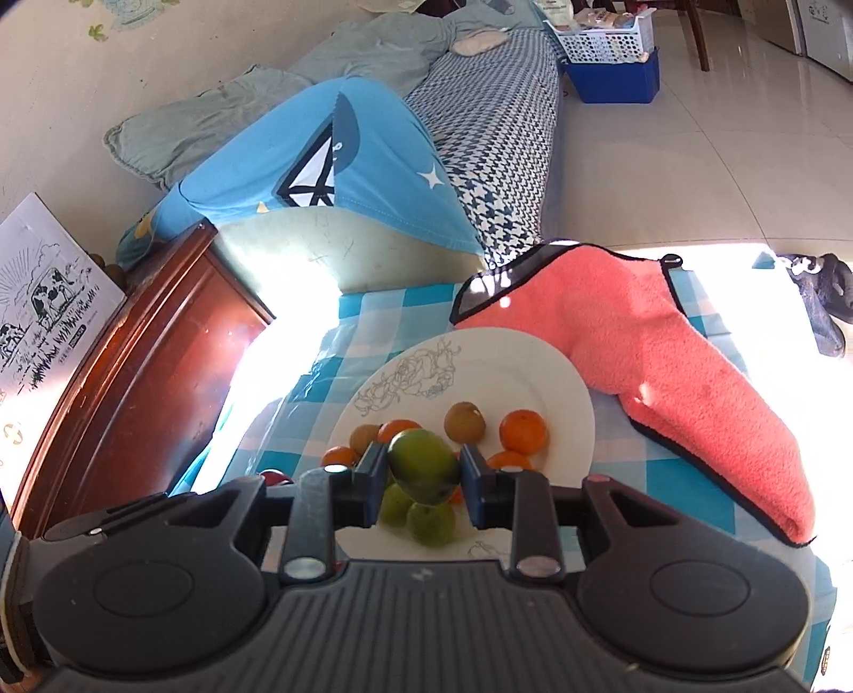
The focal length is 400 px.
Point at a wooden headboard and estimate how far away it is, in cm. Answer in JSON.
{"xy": [137, 412], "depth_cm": 36.6}
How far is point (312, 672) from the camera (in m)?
0.035
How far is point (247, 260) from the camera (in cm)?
48.2
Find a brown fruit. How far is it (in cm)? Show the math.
Pixel: (463, 419)
Edges: (443, 422), (485, 422)
Size in the image = 485 - 443 = 42 px
Physical size ≈ 2.9 cm
Distance from the camera = focal length * physical size / size in the image = 400 * 2.9 / 42 = 27.6 cm
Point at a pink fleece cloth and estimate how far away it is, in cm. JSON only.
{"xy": [608, 311], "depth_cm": 25.3}
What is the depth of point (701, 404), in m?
0.180
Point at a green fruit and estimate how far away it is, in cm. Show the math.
Pixel: (425, 465)
Edges: (397, 434), (449, 497)
Size in the image = sqrt((449 - 397)^2 + (497 - 434)^2) = 82 px
Physical size ≈ 2.9 cm
Distance from the camera = focal length * physical size / size in the image = 400 * 2.9 / 82 = 14.1 cm
